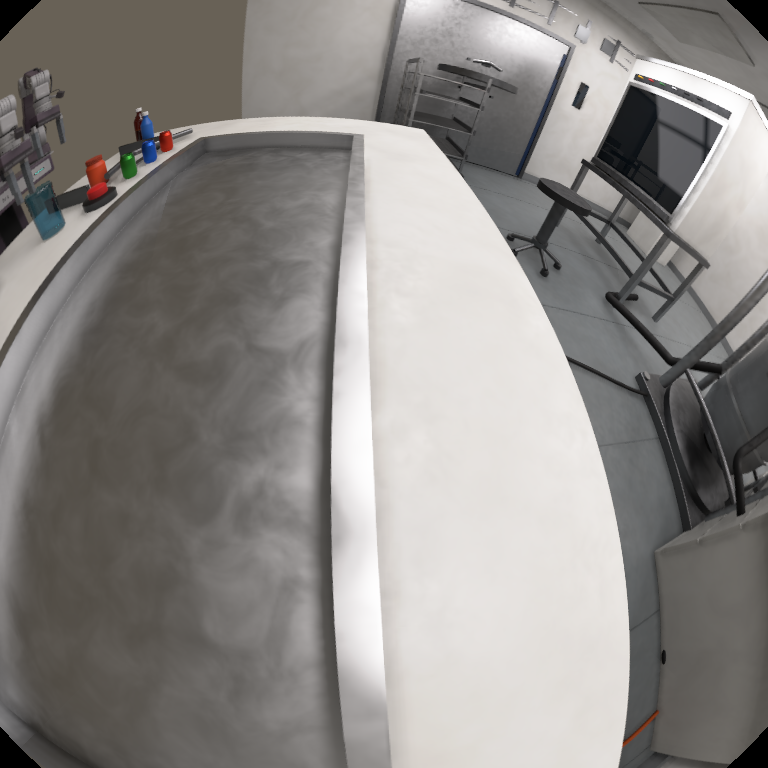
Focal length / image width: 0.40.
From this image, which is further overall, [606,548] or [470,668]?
[606,548]

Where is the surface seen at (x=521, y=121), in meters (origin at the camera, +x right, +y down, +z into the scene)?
(1.880, -3.588, 2.864)

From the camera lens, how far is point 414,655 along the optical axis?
7.88 inches

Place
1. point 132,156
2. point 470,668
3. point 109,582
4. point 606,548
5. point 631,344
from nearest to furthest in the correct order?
point 109,582 < point 470,668 < point 606,548 < point 132,156 < point 631,344

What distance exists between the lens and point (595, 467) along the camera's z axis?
0.334 m

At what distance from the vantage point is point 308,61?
87.13 inches

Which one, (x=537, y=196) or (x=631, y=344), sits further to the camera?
(x=537, y=196)

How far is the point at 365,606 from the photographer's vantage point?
0.538 feet

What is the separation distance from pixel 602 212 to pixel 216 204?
615.8 cm

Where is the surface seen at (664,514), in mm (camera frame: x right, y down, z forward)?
(1612, 750, 1148)

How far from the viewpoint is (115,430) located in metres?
0.231

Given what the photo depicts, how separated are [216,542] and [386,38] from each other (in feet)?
15.105

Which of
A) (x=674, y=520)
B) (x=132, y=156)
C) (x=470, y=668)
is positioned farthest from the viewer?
(x=674, y=520)

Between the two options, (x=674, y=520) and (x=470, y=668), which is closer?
(x=470, y=668)

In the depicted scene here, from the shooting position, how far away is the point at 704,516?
3.576 ft

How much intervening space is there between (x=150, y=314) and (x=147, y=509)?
245 millimetres

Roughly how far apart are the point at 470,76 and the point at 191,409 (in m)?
4.058

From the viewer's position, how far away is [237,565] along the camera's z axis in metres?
0.201

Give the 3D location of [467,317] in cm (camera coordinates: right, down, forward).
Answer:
(12.1, -9.7, 43.2)

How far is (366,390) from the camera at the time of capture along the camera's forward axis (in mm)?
251

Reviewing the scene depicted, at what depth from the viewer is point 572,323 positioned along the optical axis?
1.814m

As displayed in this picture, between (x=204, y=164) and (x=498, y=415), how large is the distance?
92.4 cm

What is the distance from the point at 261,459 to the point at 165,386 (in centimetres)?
13.7
